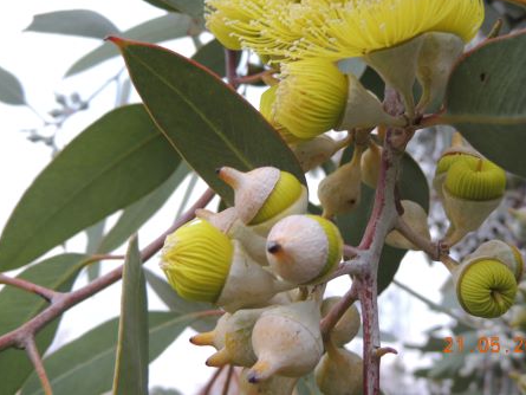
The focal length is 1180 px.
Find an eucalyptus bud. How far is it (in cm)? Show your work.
Pixel: (286, 342)
Endpoints: (257, 382), (315, 302)
Apparent size = sqrt((315 - 257)^2 + (382 - 302)^2) = 99 px
True size: about 3.0 cm
Depth = focal length * true size / apparent size = 1180 * 3.0 / 99 = 35.8 cm
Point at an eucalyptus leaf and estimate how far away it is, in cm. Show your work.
Pixel: (205, 115)
Endpoints: (112, 39), (304, 181)
Apparent size = sqrt((304 - 112)^2 + (181 - 39)^2) = 239 px
True size: about 8.2 cm
Depth = focal length * true size / apparent size = 1180 * 8.2 / 239 = 40.5 cm
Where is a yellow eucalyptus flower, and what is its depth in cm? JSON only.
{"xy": [402, 13], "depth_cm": 36.4}
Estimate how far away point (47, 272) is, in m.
0.557
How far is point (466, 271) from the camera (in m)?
0.386
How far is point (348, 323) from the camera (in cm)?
40.2
